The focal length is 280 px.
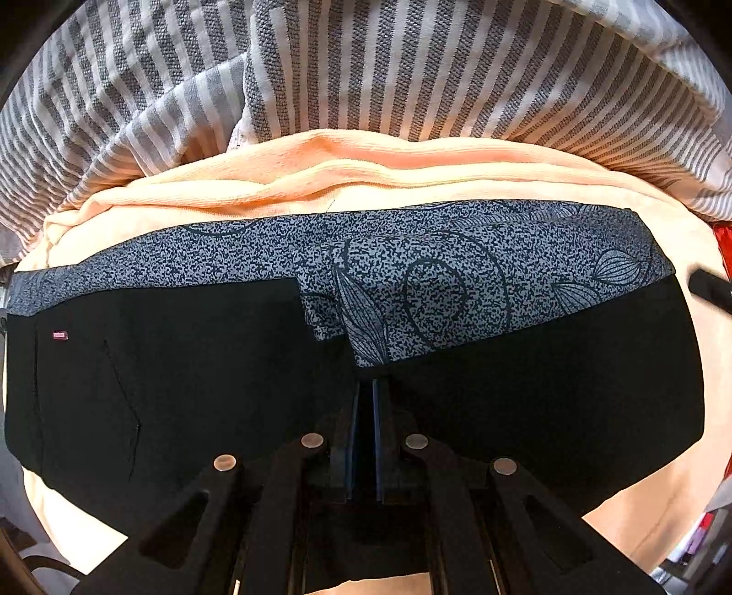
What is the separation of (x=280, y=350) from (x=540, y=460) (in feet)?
0.514

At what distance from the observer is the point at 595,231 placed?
5.18 inches

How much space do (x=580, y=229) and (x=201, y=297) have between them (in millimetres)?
233

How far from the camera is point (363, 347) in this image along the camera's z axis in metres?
0.134

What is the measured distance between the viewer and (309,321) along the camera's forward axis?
0.138m

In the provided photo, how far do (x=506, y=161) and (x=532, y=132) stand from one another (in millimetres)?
31

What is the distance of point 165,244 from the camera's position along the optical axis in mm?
139

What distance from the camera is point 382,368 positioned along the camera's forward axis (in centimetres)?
13.5

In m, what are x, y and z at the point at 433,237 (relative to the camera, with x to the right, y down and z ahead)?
(0.034, -0.035, 0.133)

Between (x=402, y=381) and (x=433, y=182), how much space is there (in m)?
0.113

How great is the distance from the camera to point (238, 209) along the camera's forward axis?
15.0cm

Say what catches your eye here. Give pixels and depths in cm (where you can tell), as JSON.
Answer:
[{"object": "peach sheet", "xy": [320, 182], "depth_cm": 14.9}, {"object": "grey speckled leaf-print band", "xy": [411, 284]}, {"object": "pants", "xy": [183, 375], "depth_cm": 13.4}]

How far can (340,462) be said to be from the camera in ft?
0.242

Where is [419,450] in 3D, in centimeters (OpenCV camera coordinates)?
(1.7, 4.3, 7.8)

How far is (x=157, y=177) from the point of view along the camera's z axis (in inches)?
5.24
